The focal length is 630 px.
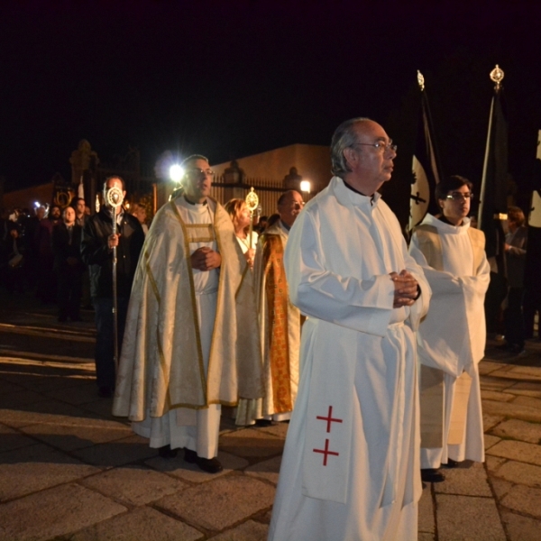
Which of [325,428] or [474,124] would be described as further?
[474,124]

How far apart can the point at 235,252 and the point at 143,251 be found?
0.62 m

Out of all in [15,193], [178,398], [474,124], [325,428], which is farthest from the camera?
[15,193]

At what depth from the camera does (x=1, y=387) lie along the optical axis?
605 centimetres

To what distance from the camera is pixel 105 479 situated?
3.82 meters

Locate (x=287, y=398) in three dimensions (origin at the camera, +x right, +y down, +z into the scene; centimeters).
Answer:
(13, 103, 511)

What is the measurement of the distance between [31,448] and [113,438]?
0.56 metres

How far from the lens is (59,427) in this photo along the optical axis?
4.85 meters

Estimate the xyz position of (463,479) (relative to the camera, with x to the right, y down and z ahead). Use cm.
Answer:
(121, 132, 400)

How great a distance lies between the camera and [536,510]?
3535 mm

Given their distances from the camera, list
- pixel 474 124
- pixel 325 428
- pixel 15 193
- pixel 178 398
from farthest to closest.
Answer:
pixel 15 193 > pixel 474 124 > pixel 178 398 > pixel 325 428

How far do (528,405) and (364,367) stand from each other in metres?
3.78

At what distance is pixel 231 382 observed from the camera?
4184 millimetres

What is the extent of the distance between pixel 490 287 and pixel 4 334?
21.8 feet

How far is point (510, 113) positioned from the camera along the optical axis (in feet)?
77.9

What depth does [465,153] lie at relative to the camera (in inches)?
934

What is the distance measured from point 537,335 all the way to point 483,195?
374 cm

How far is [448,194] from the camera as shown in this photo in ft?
13.6

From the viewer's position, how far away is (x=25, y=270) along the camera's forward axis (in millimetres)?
15000

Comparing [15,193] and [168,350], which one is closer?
[168,350]

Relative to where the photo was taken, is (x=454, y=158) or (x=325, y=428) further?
(x=454, y=158)

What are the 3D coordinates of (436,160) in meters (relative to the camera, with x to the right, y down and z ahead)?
(1.70, -1.12, 6.48)

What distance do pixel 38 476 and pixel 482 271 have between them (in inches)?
123
